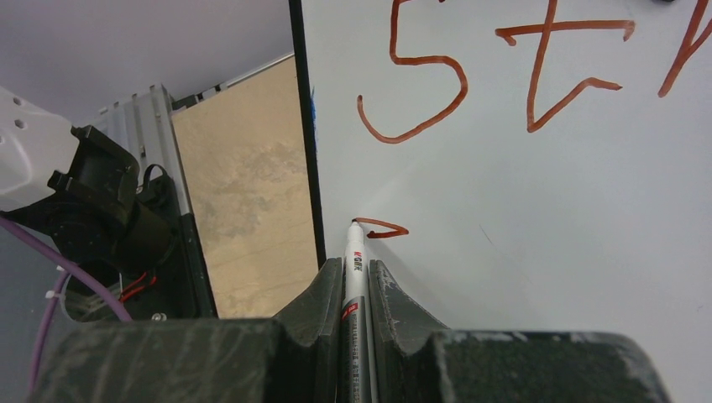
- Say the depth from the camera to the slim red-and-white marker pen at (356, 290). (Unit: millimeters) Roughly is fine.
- It's roughly 118 mm from the lens.
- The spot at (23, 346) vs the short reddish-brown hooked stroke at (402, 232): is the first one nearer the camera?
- no
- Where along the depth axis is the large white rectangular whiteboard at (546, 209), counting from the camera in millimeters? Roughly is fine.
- That's 155 mm.
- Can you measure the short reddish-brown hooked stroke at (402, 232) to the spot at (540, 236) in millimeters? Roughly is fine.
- Roughly 62 mm.
